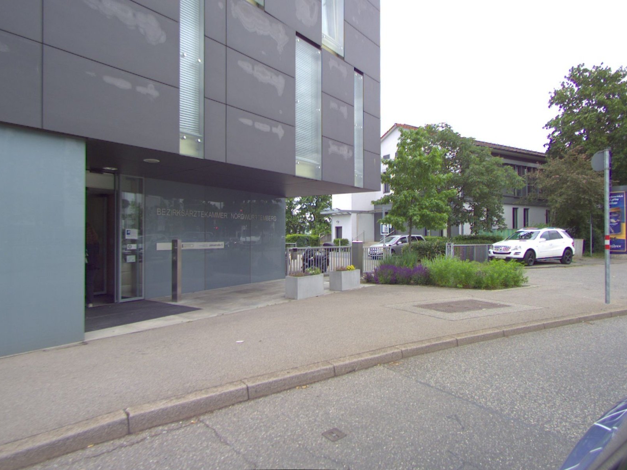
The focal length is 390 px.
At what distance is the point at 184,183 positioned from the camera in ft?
32.3

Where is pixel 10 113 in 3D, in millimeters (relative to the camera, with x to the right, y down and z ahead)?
(-3684, -1417, 4528)

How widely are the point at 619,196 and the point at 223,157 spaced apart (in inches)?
1001

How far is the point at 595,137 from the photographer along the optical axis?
26340 millimetres

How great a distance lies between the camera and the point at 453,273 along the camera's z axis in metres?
11.5

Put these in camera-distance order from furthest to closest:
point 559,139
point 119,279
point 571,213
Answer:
point 559,139 > point 571,213 > point 119,279

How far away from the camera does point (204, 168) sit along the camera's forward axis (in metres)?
8.00

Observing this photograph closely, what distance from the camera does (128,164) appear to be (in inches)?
301

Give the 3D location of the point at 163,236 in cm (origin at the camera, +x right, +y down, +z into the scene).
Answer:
(-366, 3, 927)

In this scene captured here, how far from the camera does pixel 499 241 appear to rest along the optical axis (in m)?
19.7

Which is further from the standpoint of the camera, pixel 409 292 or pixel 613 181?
pixel 613 181

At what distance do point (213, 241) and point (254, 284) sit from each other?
5.79ft

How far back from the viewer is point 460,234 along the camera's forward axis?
25.1m

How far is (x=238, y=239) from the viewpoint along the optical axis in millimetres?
11506

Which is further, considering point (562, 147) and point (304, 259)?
point (562, 147)

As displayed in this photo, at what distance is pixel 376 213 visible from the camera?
3529 centimetres

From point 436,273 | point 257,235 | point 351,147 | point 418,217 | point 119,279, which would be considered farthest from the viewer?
point 418,217

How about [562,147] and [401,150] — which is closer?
[401,150]

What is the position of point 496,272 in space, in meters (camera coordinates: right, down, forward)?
(4.92, 0.96, 10.76)

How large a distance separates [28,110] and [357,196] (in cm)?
3053

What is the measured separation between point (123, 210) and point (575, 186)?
25.2 m

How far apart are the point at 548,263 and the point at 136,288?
18.3m

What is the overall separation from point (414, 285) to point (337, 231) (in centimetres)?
2512
